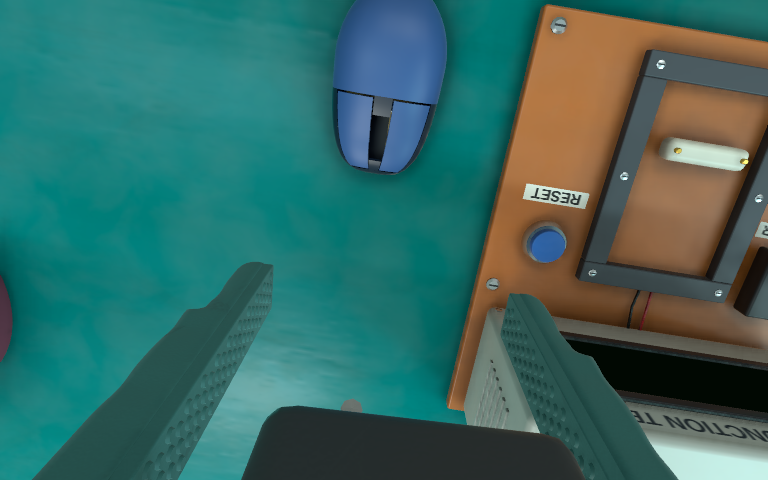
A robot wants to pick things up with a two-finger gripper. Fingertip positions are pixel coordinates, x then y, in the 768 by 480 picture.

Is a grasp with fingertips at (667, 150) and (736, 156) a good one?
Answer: No

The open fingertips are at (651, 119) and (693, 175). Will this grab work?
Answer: No

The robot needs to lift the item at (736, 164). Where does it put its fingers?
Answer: [[686, 181], [709, 122]]

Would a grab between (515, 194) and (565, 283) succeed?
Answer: Yes

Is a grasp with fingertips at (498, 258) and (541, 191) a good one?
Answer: No

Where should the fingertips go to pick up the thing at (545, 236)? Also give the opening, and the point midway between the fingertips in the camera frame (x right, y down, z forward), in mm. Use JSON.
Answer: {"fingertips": [[511, 264], [574, 214]], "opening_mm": 50, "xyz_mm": [101, 0, 306]}

